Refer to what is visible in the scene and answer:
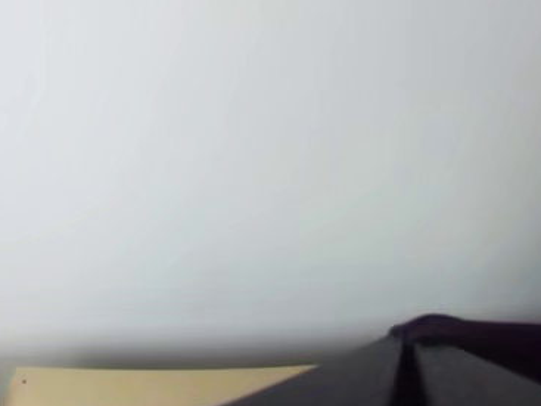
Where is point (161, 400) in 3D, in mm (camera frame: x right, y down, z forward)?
(-135, 221, 547)

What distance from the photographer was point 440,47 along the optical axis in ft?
1.659

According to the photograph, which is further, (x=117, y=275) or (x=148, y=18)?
(x=117, y=275)

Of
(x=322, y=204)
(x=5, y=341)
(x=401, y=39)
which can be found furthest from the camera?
(x=5, y=341)

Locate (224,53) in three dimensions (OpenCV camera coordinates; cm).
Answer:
(-5.3, -15.5, 52.1)

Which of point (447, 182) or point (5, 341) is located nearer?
point (447, 182)

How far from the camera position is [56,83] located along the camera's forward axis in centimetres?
54.5

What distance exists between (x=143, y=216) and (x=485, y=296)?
472 mm

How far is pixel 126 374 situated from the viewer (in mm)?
585

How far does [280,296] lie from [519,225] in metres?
0.328

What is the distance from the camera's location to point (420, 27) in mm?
496

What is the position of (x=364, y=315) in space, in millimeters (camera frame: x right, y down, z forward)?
(125, 152, 670)

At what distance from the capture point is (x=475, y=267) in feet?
2.086

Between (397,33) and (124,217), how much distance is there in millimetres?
384

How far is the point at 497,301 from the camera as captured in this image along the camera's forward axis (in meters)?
0.665

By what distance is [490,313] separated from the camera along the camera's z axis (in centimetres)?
67.6

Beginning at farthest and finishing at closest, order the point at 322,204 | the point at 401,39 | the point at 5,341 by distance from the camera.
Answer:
1. the point at 5,341
2. the point at 322,204
3. the point at 401,39

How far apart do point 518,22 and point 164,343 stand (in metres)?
0.616

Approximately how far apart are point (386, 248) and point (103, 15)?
43.6cm

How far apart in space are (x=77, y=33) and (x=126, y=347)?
0.430 meters

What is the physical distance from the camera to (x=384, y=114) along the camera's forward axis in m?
0.542

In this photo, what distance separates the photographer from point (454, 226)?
1.991 ft

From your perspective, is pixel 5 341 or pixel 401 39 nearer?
pixel 401 39
